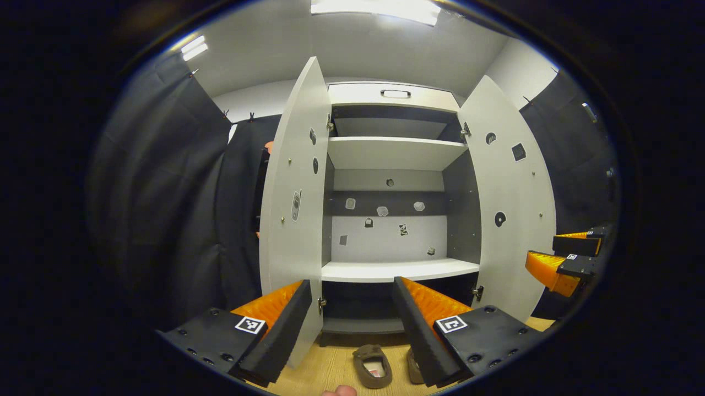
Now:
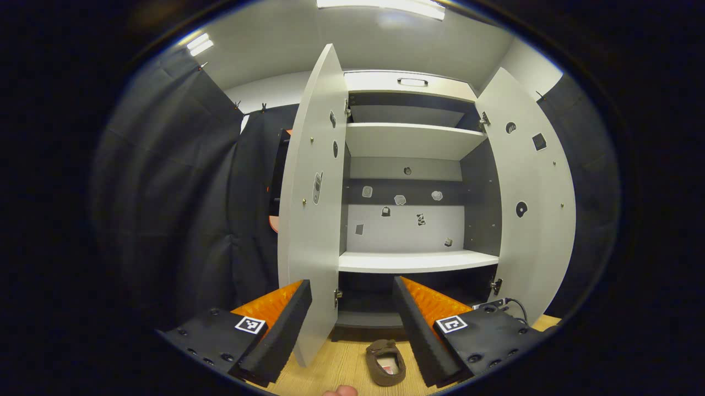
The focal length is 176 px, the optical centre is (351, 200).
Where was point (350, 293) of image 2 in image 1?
[334, 301]
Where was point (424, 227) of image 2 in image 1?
[407, 237]
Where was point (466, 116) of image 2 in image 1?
[448, 127]
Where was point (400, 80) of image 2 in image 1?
[383, 92]
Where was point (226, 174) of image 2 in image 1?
[213, 183]
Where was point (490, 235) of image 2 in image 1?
[471, 244]
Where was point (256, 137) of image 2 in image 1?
[243, 147]
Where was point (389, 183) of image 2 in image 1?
[371, 195]
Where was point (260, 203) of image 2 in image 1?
[247, 214]
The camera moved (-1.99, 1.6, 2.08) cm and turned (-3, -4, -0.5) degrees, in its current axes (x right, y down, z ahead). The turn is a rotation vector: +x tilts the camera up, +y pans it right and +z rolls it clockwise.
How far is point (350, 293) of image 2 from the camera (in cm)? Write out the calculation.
Match in image 1: (334, 301)
Lens distortion: too large to triangulate
Depth ≈ 62.5 cm
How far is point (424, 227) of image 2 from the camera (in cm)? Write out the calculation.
Match in image 1: (407, 237)
Lens distortion: too large to triangulate
Depth ≈ 69.8 cm
